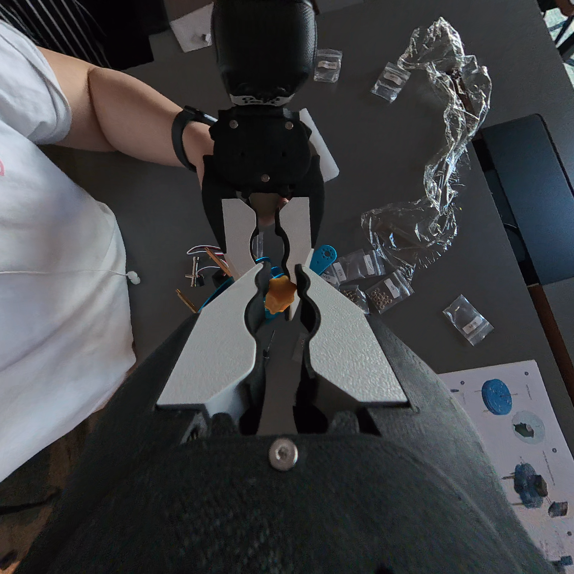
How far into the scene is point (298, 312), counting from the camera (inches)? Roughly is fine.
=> 14 inches from the camera.
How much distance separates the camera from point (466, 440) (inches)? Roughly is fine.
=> It's 2 inches away.
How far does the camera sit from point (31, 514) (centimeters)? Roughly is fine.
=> It's about 136 centimeters away.
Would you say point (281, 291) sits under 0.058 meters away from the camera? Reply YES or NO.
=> NO.
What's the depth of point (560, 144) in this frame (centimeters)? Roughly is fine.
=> 37 centimeters from the camera.
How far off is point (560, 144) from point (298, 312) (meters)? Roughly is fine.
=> Close to 0.48 meters.
